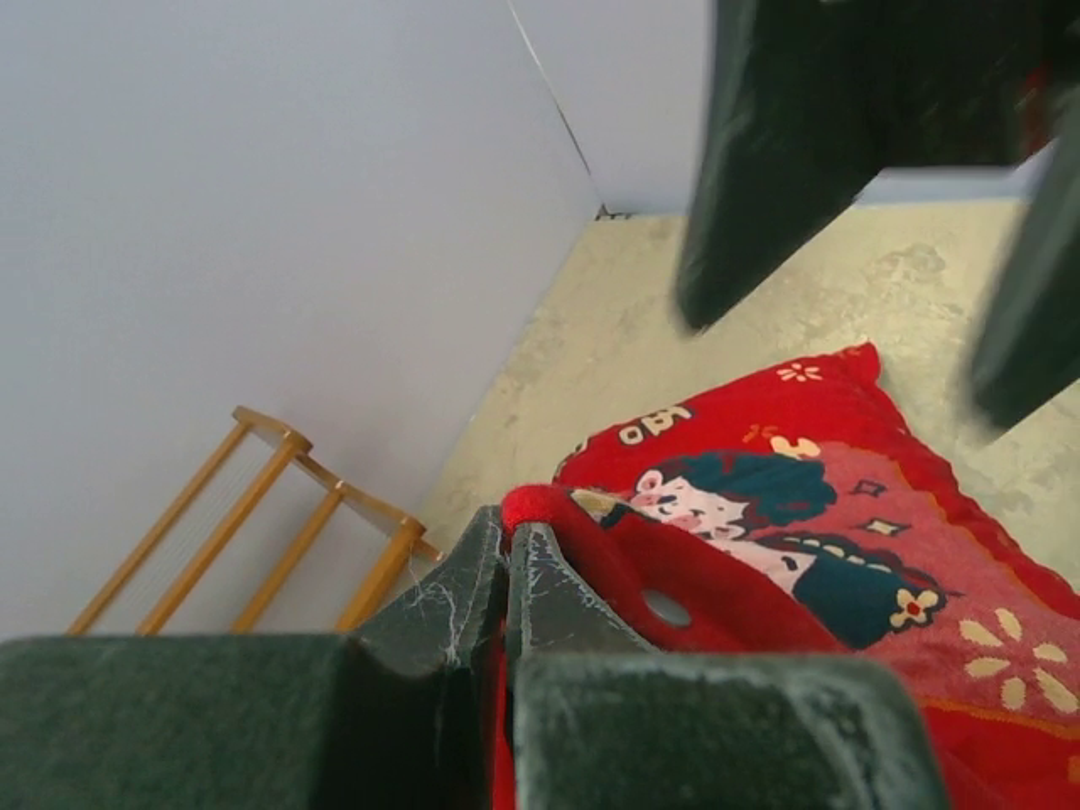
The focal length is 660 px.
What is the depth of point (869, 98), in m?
0.172
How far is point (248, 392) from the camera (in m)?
0.677
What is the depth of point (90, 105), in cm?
54.2
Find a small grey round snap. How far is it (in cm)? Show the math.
Pixel: (662, 603)
Opposite edges: (642, 592), (690, 624)
Apparent size = √((690 − 642)² + (624 − 592)²) = 58 px
Actual size ≈ 1.4 cm
Depth = focal length × actual size ÷ apparent size = 660 × 1.4 ÷ 58 = 15.9 cm
